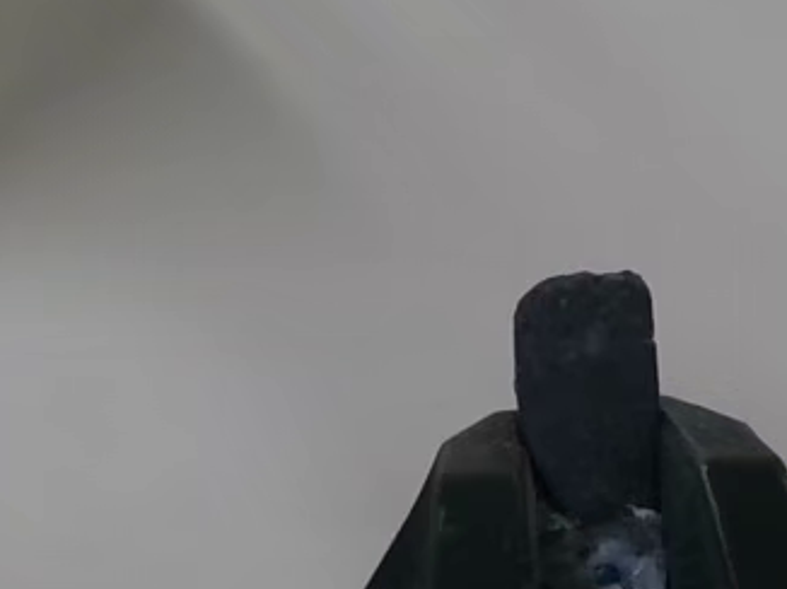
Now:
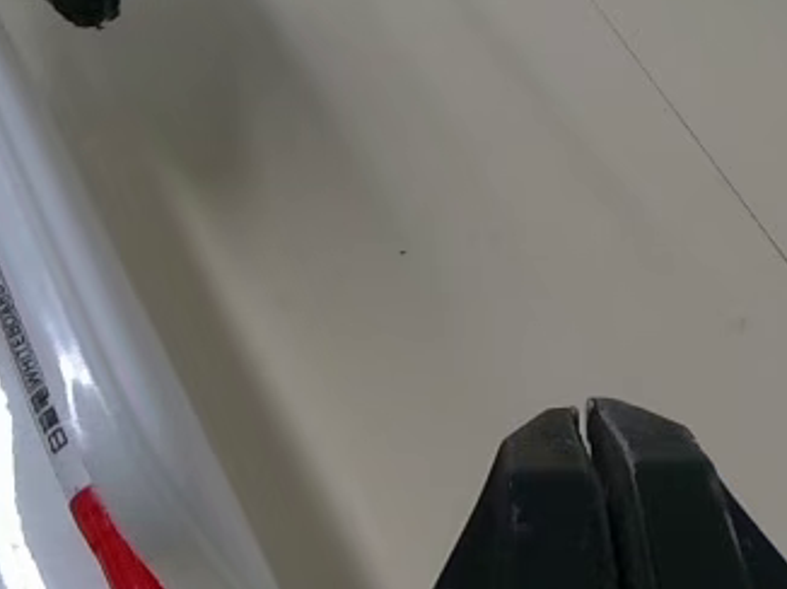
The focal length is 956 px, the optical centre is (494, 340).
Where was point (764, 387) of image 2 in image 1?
out of view
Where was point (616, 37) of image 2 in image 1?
out of view
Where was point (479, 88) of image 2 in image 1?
out of view
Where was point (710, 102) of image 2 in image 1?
out of view
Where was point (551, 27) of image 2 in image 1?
out of view
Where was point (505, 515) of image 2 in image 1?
on the gripper
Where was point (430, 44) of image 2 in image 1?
out of view
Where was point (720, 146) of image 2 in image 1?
out of view
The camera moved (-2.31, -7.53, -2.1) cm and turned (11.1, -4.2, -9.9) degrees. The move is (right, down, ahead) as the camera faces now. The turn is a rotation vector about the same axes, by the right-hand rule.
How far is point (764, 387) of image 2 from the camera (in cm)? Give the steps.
Same point in image 1: out of view, so can't triangulate
Estimated depth ≈ 28.6 cm
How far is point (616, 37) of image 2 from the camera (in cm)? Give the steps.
Same point in image 1: out of view, so can't triangulate
Estimated depth ≈ 36.6 cm
